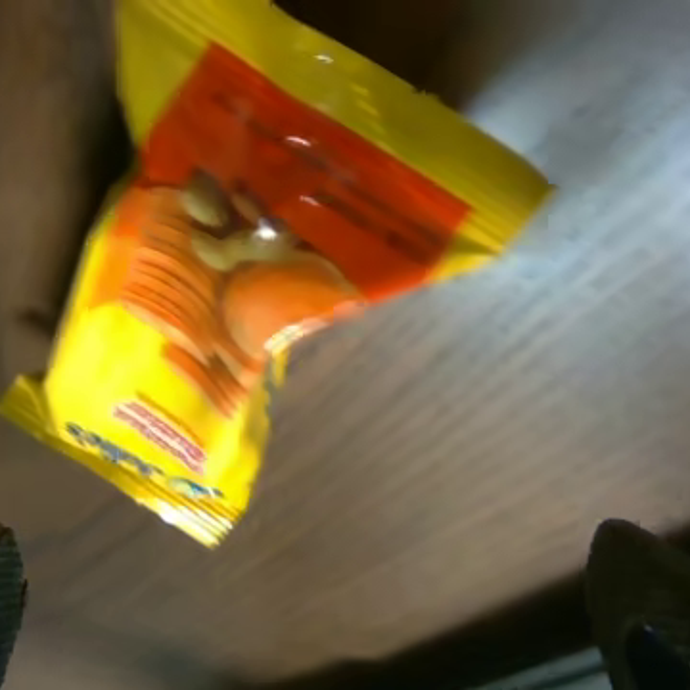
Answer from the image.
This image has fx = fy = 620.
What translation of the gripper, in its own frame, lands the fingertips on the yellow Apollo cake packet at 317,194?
right by 0.3 cm, then up by 5.3 cm, then forward by 1.8 cm
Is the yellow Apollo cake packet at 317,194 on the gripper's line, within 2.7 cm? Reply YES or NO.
NO
